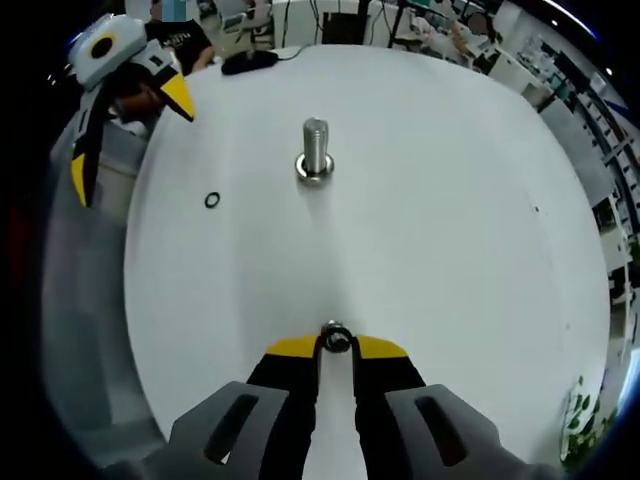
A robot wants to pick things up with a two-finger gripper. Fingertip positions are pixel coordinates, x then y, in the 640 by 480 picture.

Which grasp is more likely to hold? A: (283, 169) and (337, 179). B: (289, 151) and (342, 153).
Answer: B

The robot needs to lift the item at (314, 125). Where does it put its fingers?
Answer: [[290, 149], [341, 154]]

